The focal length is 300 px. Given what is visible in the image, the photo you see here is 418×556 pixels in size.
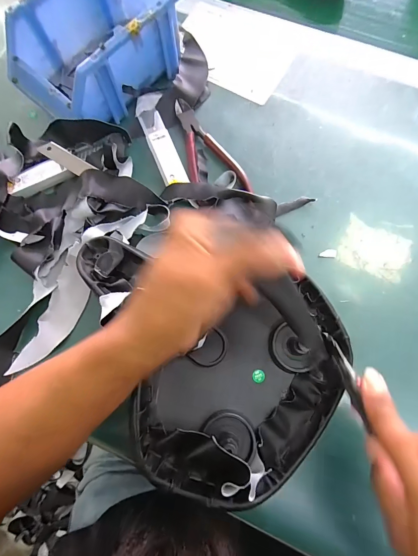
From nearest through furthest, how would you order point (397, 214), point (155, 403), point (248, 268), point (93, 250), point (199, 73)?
point (248, 268), point (155, 403), point (93, 250), point (397, 214), point (199, 73)

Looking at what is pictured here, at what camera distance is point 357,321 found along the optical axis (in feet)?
0.95

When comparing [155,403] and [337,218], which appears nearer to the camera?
[155,403]

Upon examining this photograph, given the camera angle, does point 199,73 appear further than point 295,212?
Yes

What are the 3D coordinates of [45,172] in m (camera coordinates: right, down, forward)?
(-0.178, -0.116, 0.324)

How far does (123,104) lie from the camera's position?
339 mm

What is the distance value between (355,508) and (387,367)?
0.12 m

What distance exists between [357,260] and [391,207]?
0.07m

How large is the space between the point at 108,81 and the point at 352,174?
0.28m

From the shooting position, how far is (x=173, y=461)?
0.21 m

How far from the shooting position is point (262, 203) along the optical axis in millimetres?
294

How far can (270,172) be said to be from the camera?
1.093 ft

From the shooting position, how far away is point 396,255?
0.30 m

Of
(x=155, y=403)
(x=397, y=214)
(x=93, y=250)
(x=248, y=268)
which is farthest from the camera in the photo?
(x=397, y=214)

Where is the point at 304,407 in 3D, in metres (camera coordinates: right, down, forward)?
(0.076, 0.103, 0.236)

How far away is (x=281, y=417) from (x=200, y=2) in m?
0.51

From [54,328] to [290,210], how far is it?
10.65 inches

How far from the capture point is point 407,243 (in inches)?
12.14

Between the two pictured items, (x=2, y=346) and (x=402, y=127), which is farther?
(x=402, y=127)

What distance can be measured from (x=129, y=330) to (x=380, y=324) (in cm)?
24.5

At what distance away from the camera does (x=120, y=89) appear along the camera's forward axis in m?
0.33

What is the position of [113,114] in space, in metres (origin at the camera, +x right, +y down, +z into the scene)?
(-0.109, -0.187, 0.339)

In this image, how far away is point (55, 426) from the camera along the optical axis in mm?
195
